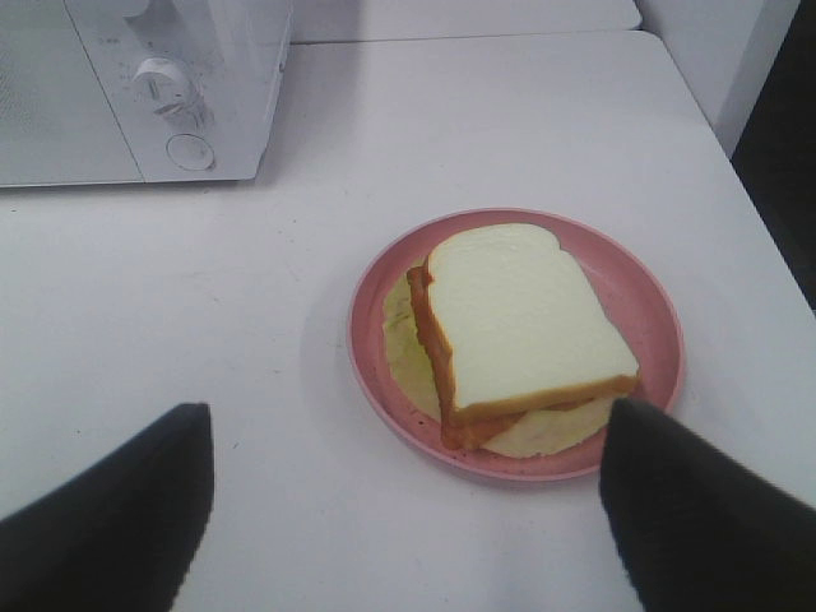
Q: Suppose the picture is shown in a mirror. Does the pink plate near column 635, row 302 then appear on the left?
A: yes
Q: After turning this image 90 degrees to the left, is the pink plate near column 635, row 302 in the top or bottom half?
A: top
